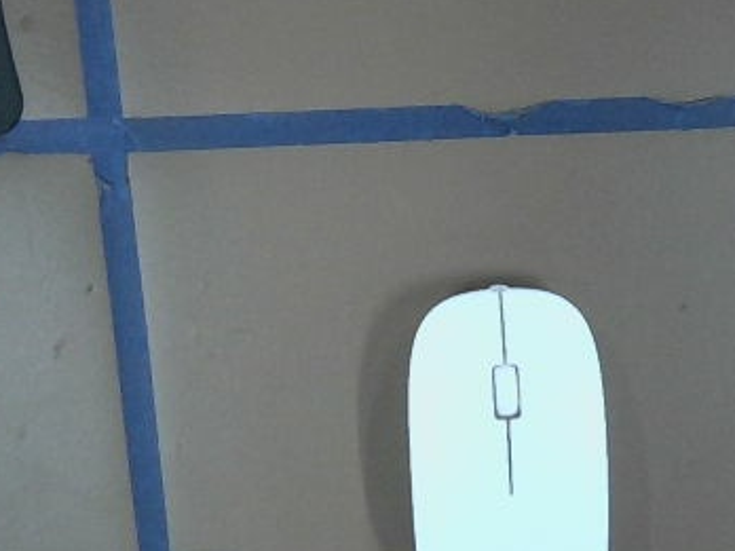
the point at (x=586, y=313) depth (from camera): 0.290 m
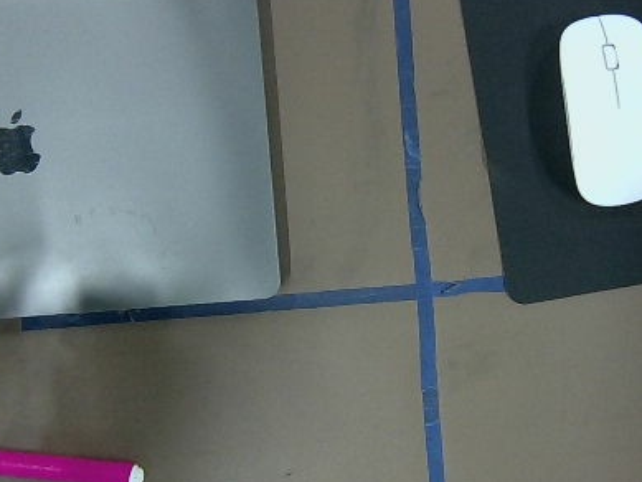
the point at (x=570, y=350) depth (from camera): 0.473 m
